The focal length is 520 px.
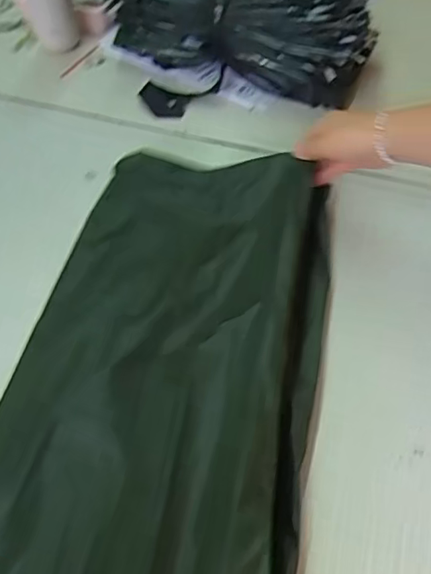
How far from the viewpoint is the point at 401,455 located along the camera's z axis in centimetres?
45.9

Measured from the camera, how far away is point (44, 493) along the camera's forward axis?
391 mm

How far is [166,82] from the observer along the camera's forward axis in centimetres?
77.1

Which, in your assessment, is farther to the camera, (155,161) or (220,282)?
(155,161)

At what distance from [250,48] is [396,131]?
0.303 metres

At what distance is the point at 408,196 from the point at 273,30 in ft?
0.883

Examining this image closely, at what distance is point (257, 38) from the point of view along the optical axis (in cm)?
67.2

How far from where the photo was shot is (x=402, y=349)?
0.523 metres

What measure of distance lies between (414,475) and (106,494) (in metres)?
0.254

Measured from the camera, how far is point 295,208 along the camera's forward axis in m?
0.535

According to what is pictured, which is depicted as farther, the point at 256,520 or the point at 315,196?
the point at 315,196

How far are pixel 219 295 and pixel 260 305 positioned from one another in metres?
0.044

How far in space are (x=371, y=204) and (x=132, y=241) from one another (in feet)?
0.945

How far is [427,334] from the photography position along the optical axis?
535 millimetres

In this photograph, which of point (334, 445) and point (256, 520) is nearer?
point (256, 520)

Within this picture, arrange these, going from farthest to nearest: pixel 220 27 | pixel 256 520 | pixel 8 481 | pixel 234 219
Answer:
pixel 220 27 > pixel 234 219 > pixel 8 481 > pixel 256 520

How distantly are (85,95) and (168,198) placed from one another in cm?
25.0

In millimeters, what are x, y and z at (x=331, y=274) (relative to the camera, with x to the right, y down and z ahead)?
(122, -14, 558)

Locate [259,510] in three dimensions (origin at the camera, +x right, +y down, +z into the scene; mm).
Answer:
(30, 154, 365)

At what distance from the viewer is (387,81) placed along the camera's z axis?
80.6cm

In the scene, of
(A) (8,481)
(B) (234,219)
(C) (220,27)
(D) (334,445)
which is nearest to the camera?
(A) (8,481)

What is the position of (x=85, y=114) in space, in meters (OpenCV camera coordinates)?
(-0.180, -0.239, 0.711)

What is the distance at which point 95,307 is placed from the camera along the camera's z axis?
1.626ft
